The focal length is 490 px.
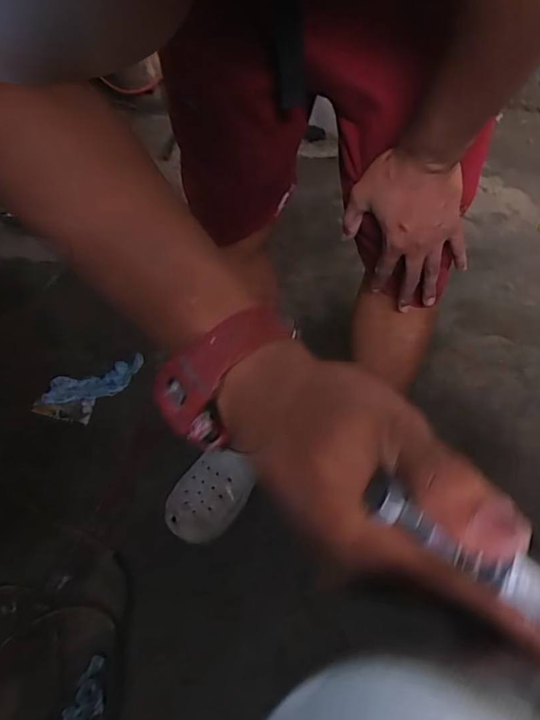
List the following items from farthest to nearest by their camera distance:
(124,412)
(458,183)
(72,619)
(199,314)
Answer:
1. (124,412)
2. (72,619)
3. (458,183)
4. (199,314)

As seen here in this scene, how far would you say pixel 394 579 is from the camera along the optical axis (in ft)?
0.562

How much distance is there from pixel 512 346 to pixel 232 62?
0.929 meters

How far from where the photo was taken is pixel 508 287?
1.277 meters

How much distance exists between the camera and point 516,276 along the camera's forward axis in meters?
1.297

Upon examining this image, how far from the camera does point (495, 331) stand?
3.846ft

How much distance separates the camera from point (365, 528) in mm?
172

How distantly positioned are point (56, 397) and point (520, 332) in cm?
107.1

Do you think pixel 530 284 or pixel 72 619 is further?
pixel 530 284

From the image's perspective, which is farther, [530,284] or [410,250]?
[530,284]

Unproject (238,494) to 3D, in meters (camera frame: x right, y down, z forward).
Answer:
(-0.048, 0.224, 0.816)

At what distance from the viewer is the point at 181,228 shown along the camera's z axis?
0.273m

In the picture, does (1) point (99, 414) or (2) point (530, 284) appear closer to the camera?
(1) point (99, 414)

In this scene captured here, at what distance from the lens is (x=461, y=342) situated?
3.772 feet

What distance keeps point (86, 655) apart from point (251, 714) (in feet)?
0.831

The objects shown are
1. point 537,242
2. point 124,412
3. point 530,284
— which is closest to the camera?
point 124,412

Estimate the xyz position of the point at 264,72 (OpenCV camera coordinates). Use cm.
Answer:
(-0.3, -29.0, 50.4)

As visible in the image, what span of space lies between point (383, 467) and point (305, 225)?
4.871 ft

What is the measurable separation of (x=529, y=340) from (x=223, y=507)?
33.09 inches

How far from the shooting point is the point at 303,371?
0.219 metres

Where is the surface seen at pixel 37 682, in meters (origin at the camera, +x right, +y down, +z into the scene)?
(-0.313, 0.439, 0.694)

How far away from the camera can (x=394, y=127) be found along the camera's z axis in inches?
19.02

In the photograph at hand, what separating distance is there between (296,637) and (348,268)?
1.177 meters
